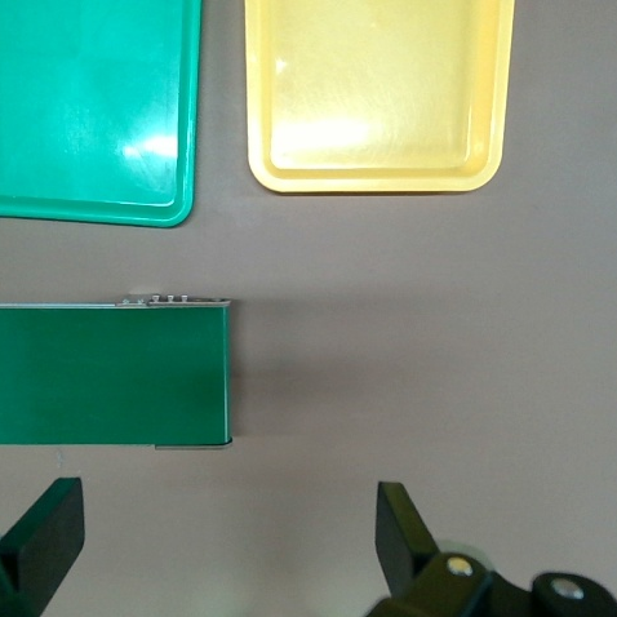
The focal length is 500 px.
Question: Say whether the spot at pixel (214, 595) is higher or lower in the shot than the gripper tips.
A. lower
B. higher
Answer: A

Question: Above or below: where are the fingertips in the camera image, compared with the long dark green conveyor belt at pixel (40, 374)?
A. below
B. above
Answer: A

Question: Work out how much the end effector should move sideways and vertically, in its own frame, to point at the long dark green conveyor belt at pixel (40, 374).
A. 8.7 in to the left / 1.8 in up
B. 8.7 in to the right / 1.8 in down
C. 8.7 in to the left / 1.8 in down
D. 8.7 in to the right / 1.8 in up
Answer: C

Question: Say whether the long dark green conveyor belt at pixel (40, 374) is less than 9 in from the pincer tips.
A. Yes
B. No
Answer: B

